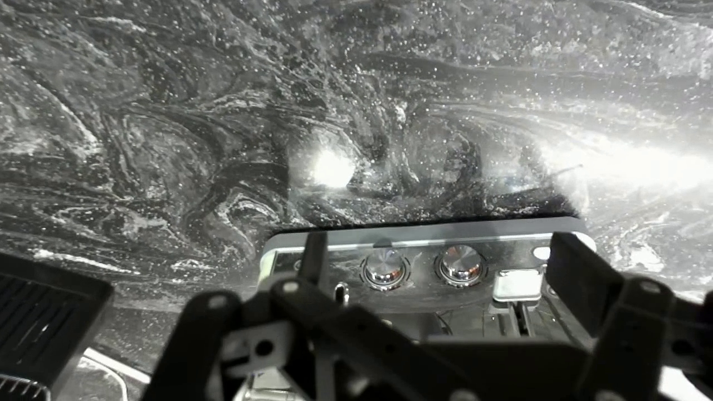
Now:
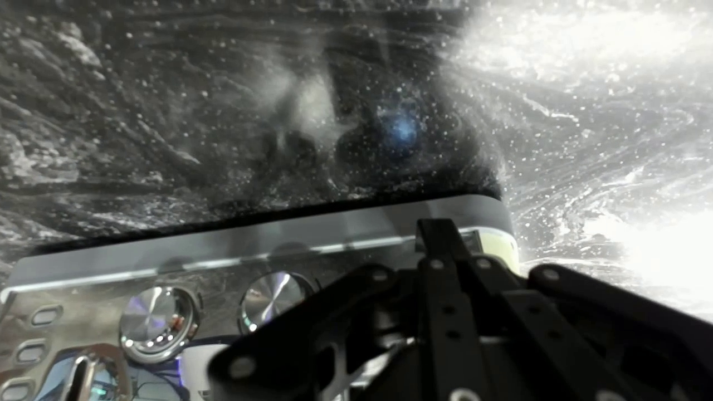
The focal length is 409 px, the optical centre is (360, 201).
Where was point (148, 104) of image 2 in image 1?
[413, 143]
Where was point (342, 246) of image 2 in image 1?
[492, 238]
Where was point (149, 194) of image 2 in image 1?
[376, 198]
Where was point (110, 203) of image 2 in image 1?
[350, 202]
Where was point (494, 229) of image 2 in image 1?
[584, 235]
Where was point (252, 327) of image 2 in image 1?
[449, 272]
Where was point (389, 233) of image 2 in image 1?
[521, 233]
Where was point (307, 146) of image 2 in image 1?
[482, 177]
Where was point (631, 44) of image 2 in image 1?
[663, 137]
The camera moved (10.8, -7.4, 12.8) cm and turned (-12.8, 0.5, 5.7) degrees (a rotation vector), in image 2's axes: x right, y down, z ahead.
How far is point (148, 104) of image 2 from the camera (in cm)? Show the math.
Same point in image 1: (413, 143)
Lens distortion: small
With the camera's turn undone = (413, 143) rotated by (12.8, -0.5, -5.7) degrees = (401, 40)
Shift in x = 401 - 148 = 253 px
Pixels from centre = 401 - 360 = 41 px
Depth = (focal length * move right - pixels from centre * move ahead) / shift = (409 * 10.8 - 41 * 12.8) / 253 = (4417.2 - 524.8) / 253 = 3892.4 / 253 = 15.4 cm
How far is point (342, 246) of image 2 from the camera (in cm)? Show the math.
Same point in image 1: (492, 238)
Lens distortion: small
With the camera's turn undone = (492, 238) rotated by (12.8, -0.5, -5.7) degrees = (488, 133)
Shift in x = 488 - 342 = 146 px
Pixels from centre = 488 - 360 = 128 px
Depth = (focal length * move right - pixels from centre * move ahead) / shift = (409 * 10.8 - 128 * 12.8) / 146 = (4417.2 - 1638.4) / 146 = 2778.8 / 146 = 19.0 cm
